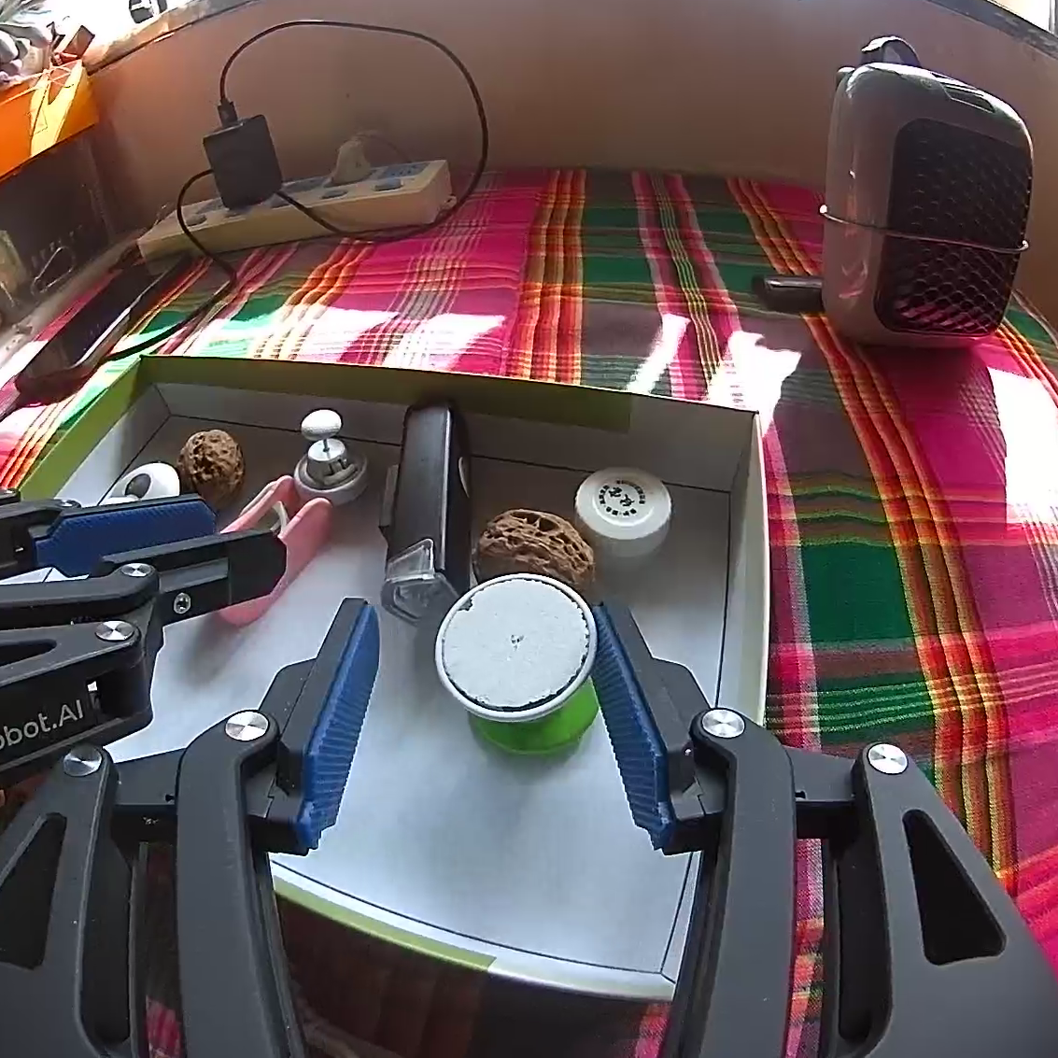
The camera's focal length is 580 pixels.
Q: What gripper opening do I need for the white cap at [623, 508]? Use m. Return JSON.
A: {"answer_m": 0.026}
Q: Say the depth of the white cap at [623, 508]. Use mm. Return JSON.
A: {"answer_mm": 151}
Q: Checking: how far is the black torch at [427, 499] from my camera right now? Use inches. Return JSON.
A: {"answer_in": 5.9}
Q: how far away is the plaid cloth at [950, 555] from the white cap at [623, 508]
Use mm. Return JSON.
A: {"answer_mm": 121}
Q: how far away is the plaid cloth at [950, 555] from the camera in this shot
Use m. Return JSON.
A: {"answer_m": 0.143}
